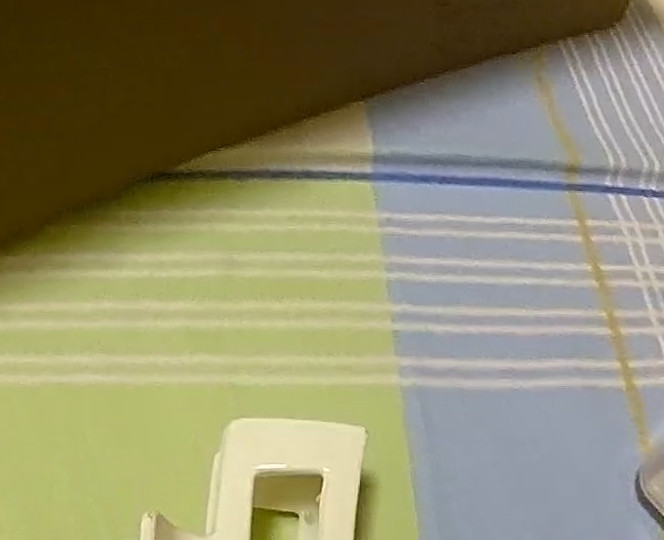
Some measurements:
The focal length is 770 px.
proximity winner the plaid cloth at (66, 361) vs pixel (451, 252) = The plaid cloth at (66, 361)
the long brown box at (168, 33) vs pixel (354, 144) closest = The long brown box at (168, 33)
line length the long brown box at (168, 33) to the plaid cloth at (66, 361) = 91 millimetres
